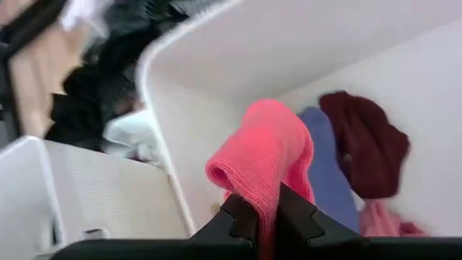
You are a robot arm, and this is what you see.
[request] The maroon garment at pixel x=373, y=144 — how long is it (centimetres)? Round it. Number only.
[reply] 12
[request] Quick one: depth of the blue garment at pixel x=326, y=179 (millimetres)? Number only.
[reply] 265
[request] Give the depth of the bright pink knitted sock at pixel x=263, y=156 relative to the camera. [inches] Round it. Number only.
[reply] 3
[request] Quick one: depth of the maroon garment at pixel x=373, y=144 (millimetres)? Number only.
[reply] 286
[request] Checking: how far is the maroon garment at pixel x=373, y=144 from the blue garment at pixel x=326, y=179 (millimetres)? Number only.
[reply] 73
